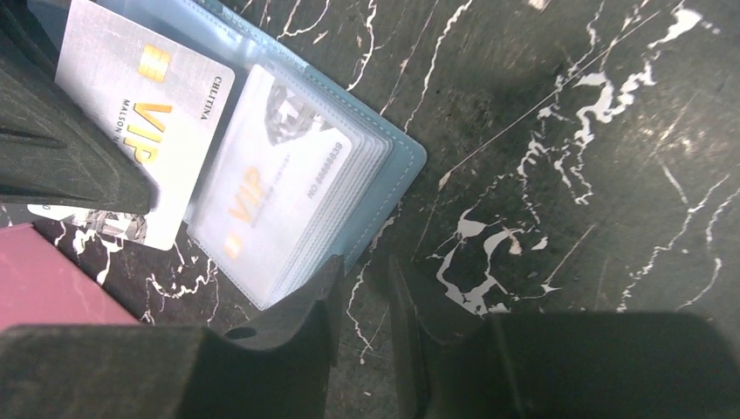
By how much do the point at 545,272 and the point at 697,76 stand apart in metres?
0.070

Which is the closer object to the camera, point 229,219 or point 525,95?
point 525,95

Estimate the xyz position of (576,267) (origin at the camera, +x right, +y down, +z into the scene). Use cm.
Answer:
(6.8, 1.8, 12.5)

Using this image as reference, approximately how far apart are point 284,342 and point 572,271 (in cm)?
10.4

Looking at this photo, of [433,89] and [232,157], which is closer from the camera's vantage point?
[433,89]

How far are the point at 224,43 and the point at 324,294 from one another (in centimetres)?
11.1

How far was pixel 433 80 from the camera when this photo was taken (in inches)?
5.05

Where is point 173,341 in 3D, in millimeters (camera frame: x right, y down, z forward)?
(-17, 11, 33)

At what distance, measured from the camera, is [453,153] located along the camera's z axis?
0.132m

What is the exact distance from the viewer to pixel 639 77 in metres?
0.105

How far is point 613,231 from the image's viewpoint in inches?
4.63

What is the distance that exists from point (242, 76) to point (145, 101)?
0.037 meters

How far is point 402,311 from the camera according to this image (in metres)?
0.094

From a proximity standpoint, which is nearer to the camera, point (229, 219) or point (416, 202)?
point (416, 202)

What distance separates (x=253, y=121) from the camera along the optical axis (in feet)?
0.491

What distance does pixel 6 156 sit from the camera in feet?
0.428

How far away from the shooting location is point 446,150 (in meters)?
0.133

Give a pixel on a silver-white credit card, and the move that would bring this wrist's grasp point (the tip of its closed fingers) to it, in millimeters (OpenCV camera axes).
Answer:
(174, 131), offset (-69, -50, -2)
